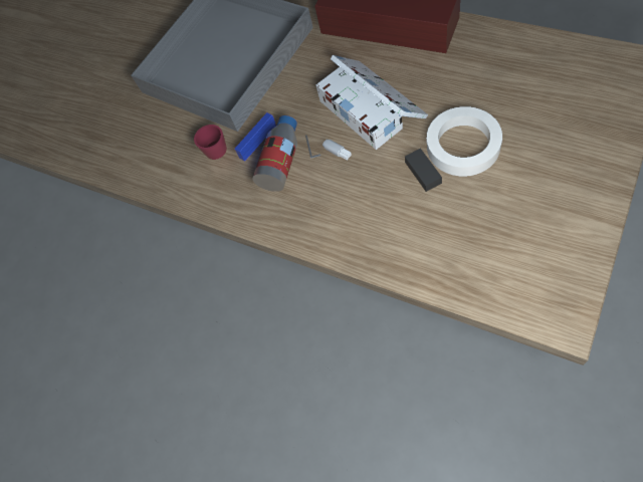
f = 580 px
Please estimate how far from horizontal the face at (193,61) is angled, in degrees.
0
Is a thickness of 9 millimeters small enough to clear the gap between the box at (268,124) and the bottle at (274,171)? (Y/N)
Y.
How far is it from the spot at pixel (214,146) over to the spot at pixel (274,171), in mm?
121
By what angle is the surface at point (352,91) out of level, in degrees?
0
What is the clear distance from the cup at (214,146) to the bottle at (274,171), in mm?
70
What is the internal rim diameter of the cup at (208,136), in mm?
42
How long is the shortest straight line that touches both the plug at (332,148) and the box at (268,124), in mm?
96
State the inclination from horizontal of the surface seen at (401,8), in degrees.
0
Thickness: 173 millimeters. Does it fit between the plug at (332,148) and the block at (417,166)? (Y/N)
N.
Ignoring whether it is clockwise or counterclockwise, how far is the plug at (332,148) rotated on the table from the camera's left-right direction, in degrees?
39
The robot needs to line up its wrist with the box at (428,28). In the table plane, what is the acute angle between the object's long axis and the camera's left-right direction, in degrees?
21
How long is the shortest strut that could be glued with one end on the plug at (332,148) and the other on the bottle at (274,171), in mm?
40
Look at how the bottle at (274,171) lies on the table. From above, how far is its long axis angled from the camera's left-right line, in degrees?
76
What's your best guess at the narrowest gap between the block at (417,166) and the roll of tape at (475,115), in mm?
7
